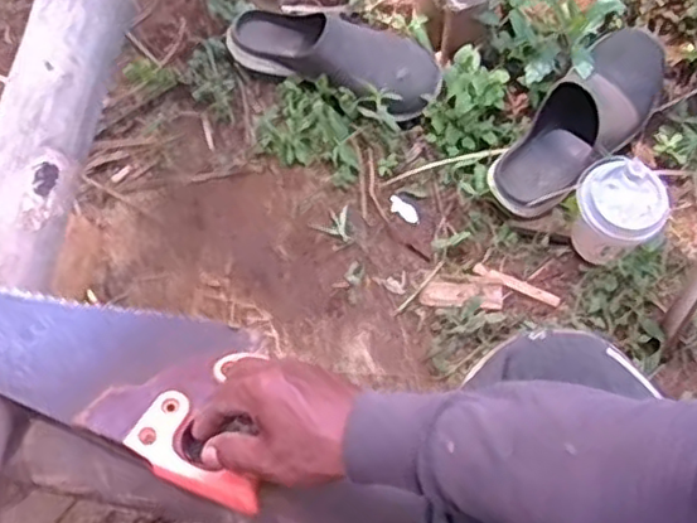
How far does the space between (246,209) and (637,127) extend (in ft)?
1.510

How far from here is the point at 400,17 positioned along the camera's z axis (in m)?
1.027

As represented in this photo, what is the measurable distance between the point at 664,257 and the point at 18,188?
63.7 centimetres

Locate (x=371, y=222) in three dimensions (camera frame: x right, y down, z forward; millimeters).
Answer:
(27, -45, 920)

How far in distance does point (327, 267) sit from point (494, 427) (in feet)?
1.492

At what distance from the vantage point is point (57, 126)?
68.4 centimetres

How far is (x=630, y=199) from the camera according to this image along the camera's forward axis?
77.0 centimetres

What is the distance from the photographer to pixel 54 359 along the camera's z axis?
59.3 centimetres

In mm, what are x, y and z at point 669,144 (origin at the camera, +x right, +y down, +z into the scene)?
(363, -133, 875)

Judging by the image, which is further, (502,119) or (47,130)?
(502,119)

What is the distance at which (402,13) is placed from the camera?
3.363ft

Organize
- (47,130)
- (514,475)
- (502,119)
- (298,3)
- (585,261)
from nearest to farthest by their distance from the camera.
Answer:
1. (514,475)
2. (47,130)
3. (585,261)
4. (502,119)
5. (298,3)

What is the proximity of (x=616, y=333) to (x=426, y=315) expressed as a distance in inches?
7.97

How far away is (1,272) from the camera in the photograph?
61.4cm

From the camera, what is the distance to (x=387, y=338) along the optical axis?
0.840 m

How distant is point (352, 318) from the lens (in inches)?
33.74

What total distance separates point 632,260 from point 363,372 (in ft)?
1.024

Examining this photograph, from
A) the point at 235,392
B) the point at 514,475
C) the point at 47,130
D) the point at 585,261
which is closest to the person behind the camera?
the point at 514,475

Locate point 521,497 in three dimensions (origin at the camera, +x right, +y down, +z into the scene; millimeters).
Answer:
(98, 134, 440)

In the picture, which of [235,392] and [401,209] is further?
[401,209]

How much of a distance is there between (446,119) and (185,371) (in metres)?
0.469

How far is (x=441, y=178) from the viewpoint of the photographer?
93.1 cm

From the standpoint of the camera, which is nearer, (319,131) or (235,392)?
(235,392)
